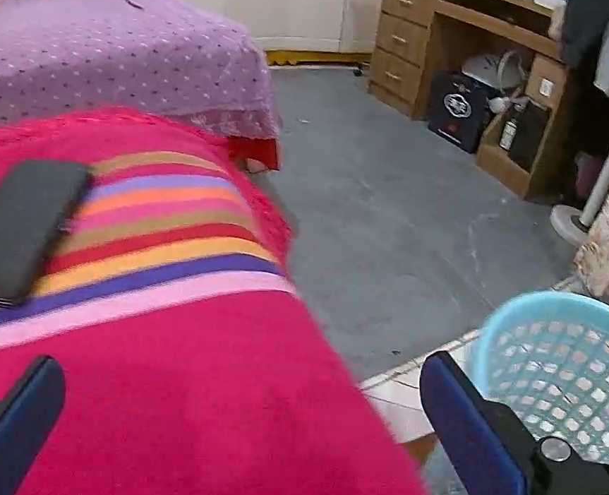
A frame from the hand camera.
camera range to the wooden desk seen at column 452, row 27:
180 centimetres.
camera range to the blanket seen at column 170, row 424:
19 centimetres.
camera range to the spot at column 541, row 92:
141 centimetres.
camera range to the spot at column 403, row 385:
85 centimetres.
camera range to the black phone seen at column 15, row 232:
25 centimetres.
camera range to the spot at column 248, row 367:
23 centimetres.
